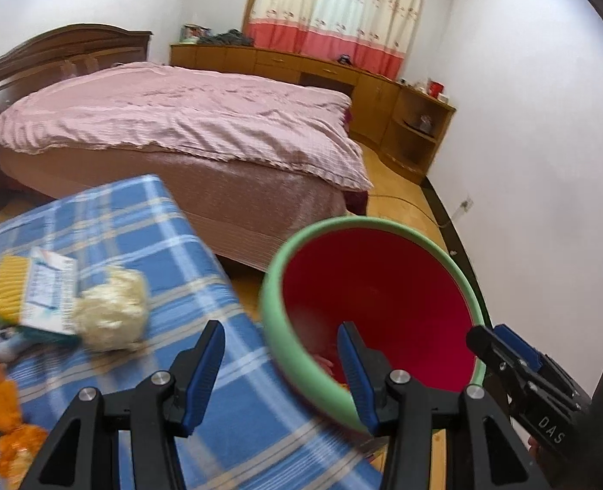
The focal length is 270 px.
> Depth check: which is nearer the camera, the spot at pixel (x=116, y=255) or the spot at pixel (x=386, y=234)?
the spot at pixel (x=116, y=255)
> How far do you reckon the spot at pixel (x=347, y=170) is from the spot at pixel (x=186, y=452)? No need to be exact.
68 cm
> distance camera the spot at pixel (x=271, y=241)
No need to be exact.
76 cm
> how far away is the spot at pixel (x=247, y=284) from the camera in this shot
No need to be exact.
87 cm
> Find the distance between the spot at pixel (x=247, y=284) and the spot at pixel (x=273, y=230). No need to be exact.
25 cm
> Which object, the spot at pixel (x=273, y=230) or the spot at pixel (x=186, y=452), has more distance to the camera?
the spot at pixel (x=273, y=230)
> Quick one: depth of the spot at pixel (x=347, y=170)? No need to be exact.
68 cm
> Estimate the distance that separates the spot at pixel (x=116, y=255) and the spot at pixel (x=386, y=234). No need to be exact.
31 cm
